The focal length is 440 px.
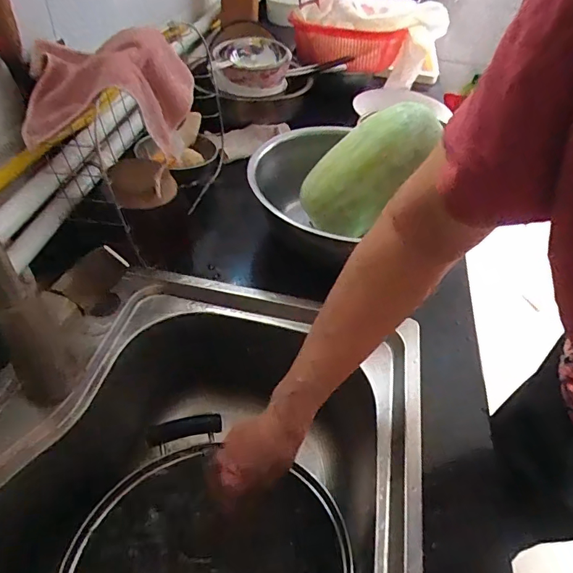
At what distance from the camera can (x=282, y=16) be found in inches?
50.33

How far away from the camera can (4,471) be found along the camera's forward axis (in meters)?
0.390

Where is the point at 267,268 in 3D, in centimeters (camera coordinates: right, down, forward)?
(-2.9, -2.7, 65.3)

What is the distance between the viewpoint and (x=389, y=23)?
0.797m

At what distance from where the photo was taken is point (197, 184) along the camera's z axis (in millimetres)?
686

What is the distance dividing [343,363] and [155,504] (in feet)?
0.903

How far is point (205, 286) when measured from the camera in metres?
0.547

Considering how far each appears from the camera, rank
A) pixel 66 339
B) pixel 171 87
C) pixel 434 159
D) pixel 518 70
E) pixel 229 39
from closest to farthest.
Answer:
pixel 518 70, pixel 434 159, pixel 66 339, pixel 171 87, pixel 229 39

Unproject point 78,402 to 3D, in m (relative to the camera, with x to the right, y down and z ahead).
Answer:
(-0.208, 0.116, 0.441)

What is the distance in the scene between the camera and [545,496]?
1.660ft

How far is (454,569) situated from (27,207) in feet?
2.059

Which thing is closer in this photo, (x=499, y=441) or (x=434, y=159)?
(x=434, y=159)

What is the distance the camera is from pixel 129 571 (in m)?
0.446

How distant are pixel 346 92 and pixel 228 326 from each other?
63.0 cm

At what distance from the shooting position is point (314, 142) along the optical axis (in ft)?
2.143

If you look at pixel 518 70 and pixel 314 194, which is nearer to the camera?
pixel 518 70

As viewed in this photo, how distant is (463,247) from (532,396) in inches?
11.59

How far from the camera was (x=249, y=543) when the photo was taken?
1.613 feet

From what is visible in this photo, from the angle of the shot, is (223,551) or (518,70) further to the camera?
(223,551)

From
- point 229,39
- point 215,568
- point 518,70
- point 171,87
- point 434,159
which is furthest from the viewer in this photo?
point 229,39

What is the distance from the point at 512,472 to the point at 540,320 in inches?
46.08

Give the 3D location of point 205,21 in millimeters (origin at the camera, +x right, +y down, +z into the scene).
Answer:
(-165, -543, 907)

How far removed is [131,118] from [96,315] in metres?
0.316
